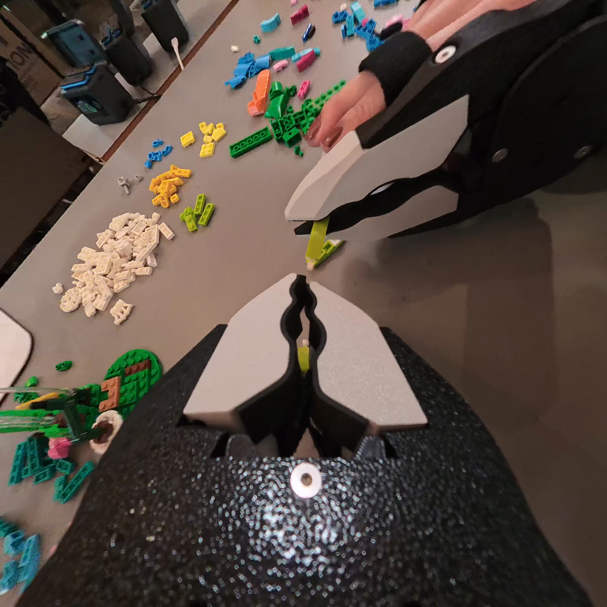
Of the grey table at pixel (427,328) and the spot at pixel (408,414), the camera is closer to the spot at pixel (408,414).
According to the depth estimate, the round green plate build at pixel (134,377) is 210 mm from the camera.
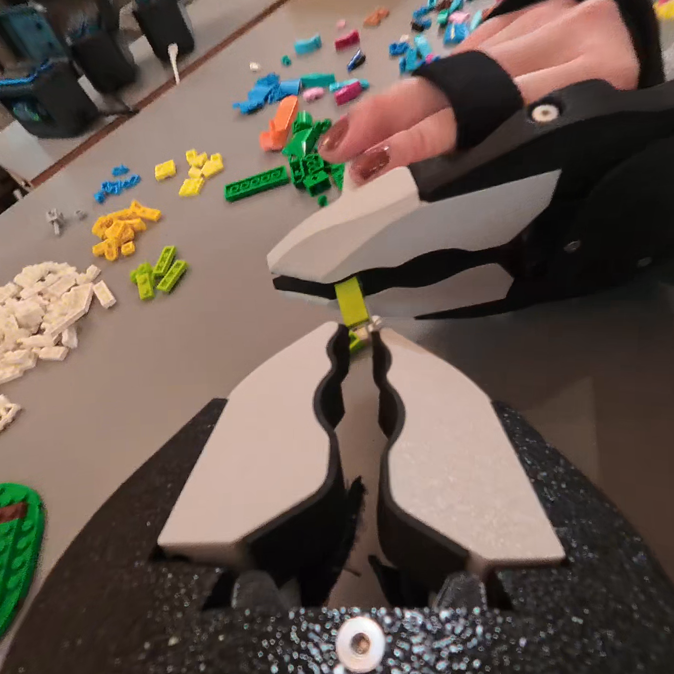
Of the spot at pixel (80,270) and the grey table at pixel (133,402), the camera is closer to the grey table at pixel (133,402).
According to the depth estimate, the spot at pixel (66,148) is 432 mm from the camera.
